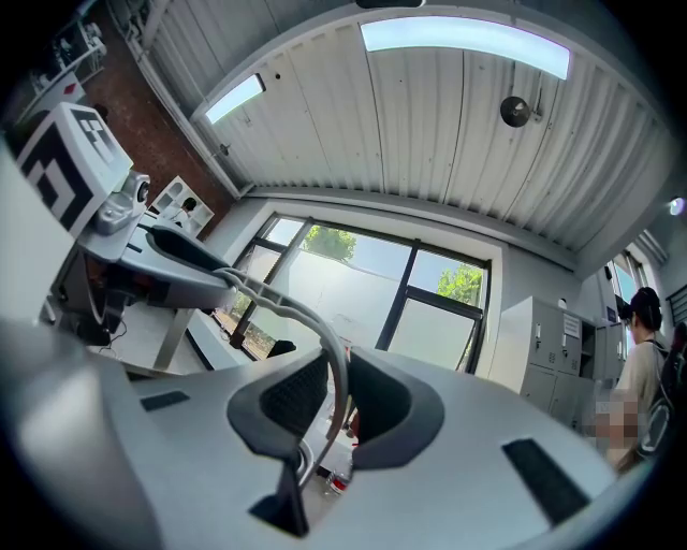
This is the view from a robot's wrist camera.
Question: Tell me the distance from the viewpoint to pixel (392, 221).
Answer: The estimated depth of pixel (392, 221) from the camera is 6.1 ft.

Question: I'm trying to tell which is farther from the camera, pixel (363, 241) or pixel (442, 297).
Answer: Comparing pixel (363, 241) with pixel (442, 297), the object at greater depth is pixel (363, 241).

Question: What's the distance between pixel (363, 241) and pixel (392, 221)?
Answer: A string stretched from pixel (363, 241) to pixel (392, 221) would measure 1.6 ft.

